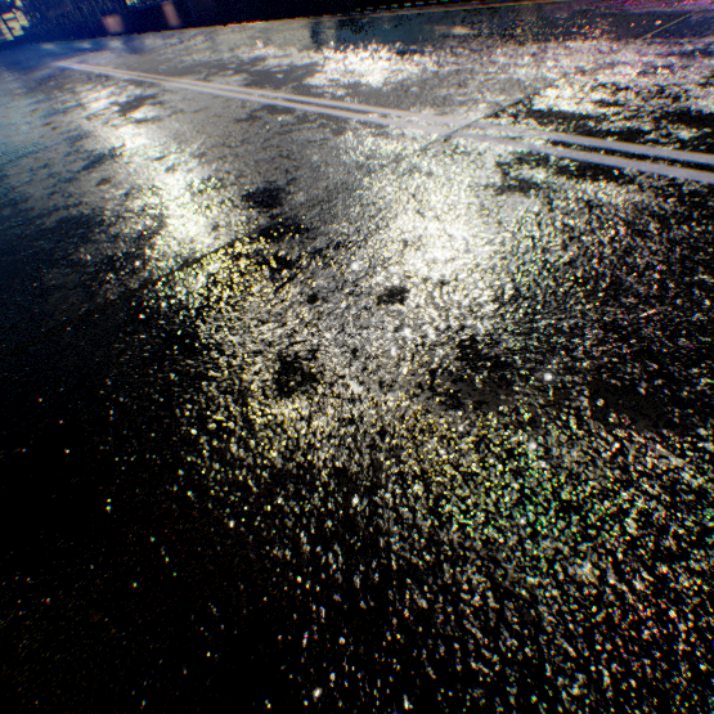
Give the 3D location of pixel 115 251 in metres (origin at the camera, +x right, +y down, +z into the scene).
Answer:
(-1.91, -0.83, 3.18)

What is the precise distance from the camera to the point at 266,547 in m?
1.37

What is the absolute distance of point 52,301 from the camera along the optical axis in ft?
9.16

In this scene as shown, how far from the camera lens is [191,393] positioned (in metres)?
1.93

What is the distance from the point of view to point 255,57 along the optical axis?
9.61 metres

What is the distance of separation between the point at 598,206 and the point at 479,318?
122 centimetres

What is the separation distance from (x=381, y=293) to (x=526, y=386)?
0.91m

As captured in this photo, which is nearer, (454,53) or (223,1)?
(454,53)

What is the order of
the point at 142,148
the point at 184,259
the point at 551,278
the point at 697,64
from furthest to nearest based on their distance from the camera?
the point at 142,148, the point at 697,64, the point at 184,259, the point at 551,278

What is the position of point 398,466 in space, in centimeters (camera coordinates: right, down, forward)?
(15, 39, 149)

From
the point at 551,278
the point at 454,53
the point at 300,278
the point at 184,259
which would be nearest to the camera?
the point at 551,278

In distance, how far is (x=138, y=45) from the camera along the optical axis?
67.3ft

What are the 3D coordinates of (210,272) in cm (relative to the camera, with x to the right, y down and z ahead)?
(-97, -57, 269)

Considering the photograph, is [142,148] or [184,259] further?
[142,148]

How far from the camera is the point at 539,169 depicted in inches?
114

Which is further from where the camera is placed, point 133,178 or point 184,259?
point 133,178

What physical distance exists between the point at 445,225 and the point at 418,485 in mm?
1752

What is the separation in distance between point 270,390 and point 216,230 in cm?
183

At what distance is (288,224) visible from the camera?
2982 mm

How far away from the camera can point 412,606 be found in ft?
3.91

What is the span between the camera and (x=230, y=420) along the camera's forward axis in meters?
1.78

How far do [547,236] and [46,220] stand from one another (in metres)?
4.51

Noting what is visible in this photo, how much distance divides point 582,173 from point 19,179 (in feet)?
21.7
